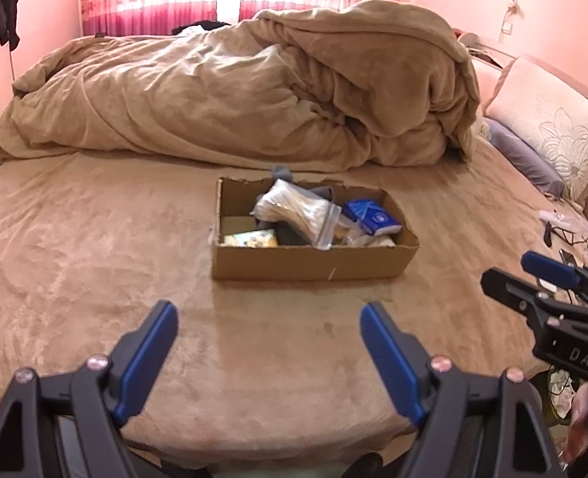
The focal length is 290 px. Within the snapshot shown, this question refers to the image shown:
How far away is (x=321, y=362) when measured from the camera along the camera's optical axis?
0.289 m

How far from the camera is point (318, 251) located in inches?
11.99

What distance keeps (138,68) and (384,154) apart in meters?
0.579

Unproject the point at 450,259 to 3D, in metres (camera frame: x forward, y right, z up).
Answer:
(0.429, 0.267, -0.035)

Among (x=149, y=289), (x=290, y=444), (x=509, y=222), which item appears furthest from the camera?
(x=509, y=222)

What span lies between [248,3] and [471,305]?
2803 millimetres

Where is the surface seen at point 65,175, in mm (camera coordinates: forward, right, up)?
(426, -457, 128)

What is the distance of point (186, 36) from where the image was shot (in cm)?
62.9

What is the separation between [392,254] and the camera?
335 millimetres

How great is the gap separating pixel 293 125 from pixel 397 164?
28.7 cm

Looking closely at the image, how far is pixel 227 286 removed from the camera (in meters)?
0.326

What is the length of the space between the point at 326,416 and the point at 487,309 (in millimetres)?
304

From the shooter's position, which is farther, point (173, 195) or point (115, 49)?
point (115, 49)

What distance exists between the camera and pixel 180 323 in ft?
0.930

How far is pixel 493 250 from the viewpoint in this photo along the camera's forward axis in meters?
0.470

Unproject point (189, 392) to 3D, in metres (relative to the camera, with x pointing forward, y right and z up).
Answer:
(0.240, -0.101, -0.155)

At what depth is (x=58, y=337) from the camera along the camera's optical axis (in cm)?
22.8

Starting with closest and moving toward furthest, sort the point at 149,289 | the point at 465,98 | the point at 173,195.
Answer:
the point at 149,289 < the point at 173,195 < the point at 465,98

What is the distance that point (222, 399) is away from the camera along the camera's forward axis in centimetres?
24.5

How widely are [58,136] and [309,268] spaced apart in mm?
617

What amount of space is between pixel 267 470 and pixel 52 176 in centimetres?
84.5

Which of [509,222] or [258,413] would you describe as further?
[509,222]

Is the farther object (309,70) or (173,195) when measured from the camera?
(309,70)
